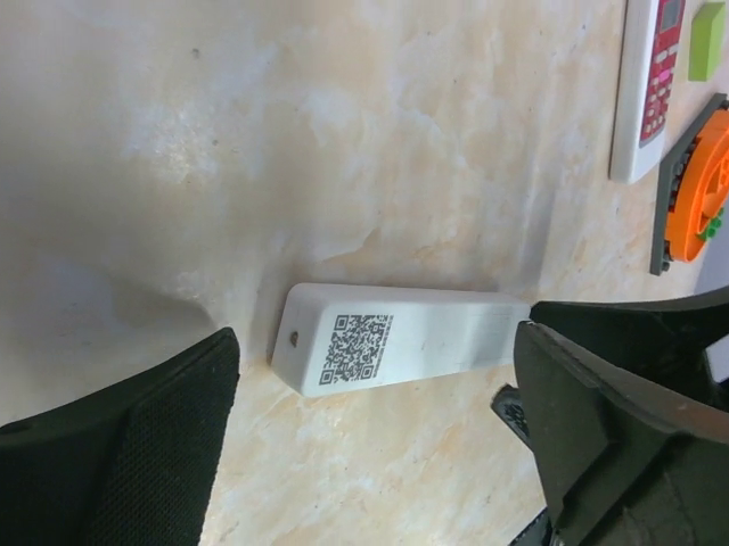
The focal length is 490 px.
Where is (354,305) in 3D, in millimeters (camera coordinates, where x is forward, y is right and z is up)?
(167, -3, -11)

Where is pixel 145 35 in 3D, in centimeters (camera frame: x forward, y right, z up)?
(11.8, -5.2, 5.6)

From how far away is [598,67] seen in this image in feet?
0.900

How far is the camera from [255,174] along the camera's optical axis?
0.149 metres

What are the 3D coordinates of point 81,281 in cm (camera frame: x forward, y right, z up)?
(12.5, -7.1, -0.2)

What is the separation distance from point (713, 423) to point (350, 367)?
119mm

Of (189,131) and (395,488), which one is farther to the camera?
(395,488)

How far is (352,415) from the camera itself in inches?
8.58

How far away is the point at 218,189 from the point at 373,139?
0.061 m

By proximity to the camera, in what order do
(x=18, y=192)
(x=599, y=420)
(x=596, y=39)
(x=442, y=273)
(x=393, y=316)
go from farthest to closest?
1. (x=596, y=39)
2. (x=442, y=273)
3. (x=393, y=316)
4. (x=18, y=192)
5. (x=599, y=420)

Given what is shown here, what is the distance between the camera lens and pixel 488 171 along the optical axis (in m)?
0.232

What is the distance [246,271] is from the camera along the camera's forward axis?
0.158 meters

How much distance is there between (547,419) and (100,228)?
121 millimetres

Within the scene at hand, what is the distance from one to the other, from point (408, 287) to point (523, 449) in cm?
23.8

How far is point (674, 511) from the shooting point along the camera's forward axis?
70mm

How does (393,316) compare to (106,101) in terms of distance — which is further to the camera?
(393,316)

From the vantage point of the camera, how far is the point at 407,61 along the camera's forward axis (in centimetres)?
17.6

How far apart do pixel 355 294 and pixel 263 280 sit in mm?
32

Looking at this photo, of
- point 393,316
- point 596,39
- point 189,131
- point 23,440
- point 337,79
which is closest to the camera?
point 23,440

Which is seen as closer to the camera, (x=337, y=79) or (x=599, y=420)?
(x=599, y=420)

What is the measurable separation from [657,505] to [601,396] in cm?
2.1

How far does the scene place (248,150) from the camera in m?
0.145

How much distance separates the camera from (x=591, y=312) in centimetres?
26.5
